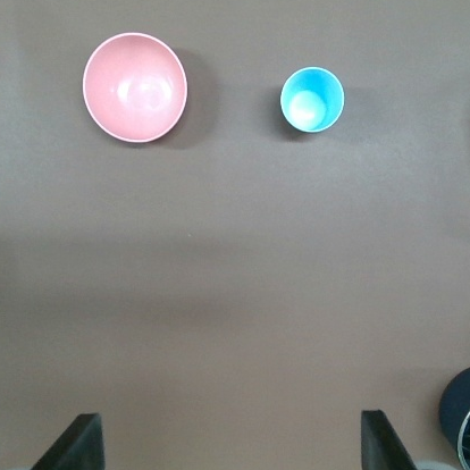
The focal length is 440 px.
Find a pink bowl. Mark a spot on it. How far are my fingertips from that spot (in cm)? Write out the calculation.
Where the fingertips would meet: at (233, 417), depth ≈ 16.4 cm
Pink bowl: at (135, 80), depth ≈ 59.7 cm
Ahead = object depth − fingertip depth = 59.7 − 16.4 = 43.3 cm
Right of the fingertips ≈ -16.3 cm
Down from the fingertips ≈ -30.2 cm
Distance = √(ahead² + right² + down²) = √(43.3² + (-16.3)² + (-30.2)²) = 55.3 cm
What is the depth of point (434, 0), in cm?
58.0
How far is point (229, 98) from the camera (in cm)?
60.8
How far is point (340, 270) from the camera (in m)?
0.645
